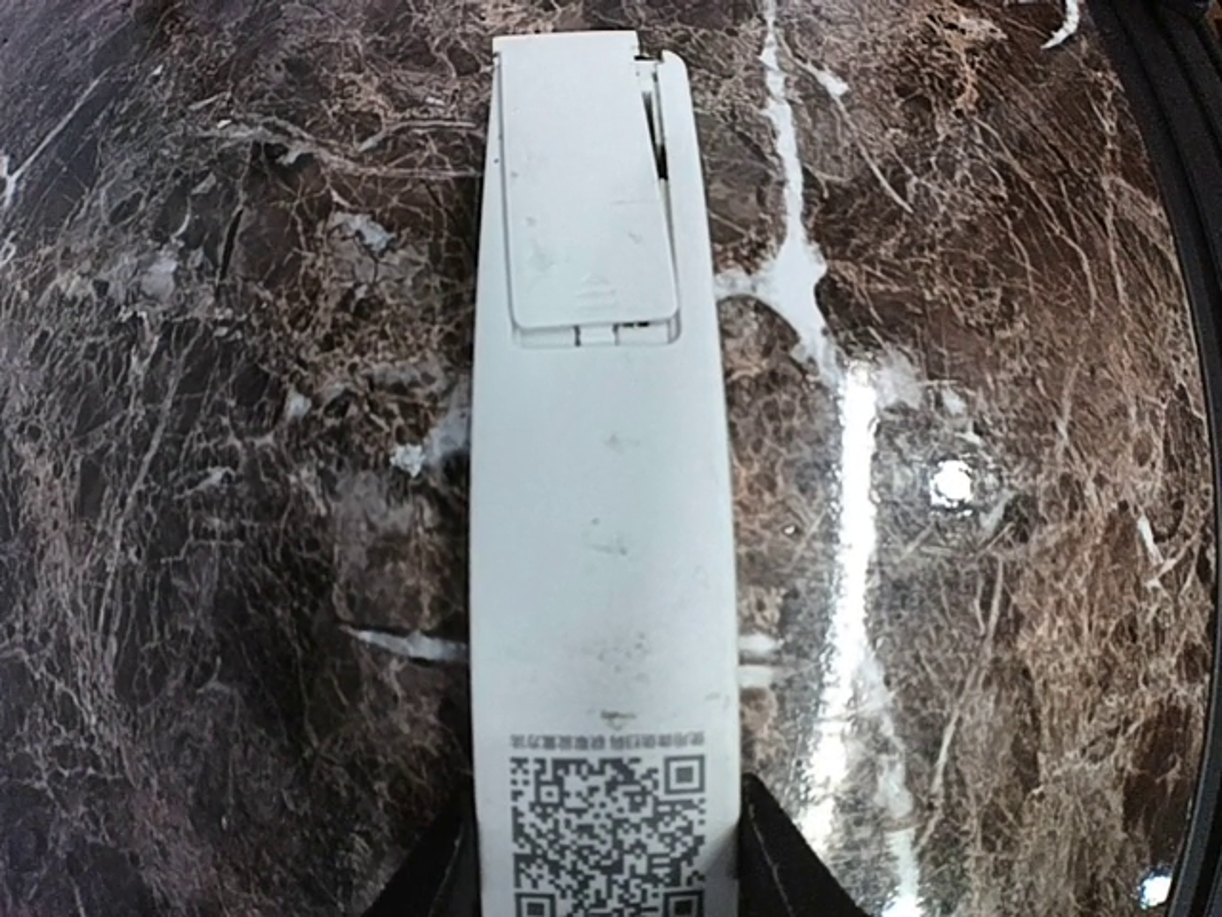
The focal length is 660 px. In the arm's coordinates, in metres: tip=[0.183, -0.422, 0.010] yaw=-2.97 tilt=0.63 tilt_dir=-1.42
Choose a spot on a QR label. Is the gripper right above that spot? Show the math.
QR label: at (608, 830)
Going straight down, the gripper lands at: (610, 808)
Error right in the image ≈ -0.001 m
Error up in the image ≈ 0.002 m
Image right, in the arm's axes = (cos(yaw), sin(yaw)) = (cos(-2.97), sin(-2.97)) = (-0.985, -0.171)
Image up, in the arm's axes = (-sin(yaw), cos(yaw)) = (0.171, -0.985)
Move = error right × image right + error up × image up = -0.001 × (-0.985, -0.171) + 0.002 × (0.171, -0.985) = (0.001, -0.002) m
Target = tip + move = (0.183, -0.422) + (0.001, -0.002) = (0.184, -0.424) m
Distance to move = √(0.001² + (-0.002)²) = 0.002 m
Lined up (within 0.02 m)? 0.002 < 0.02, so yes
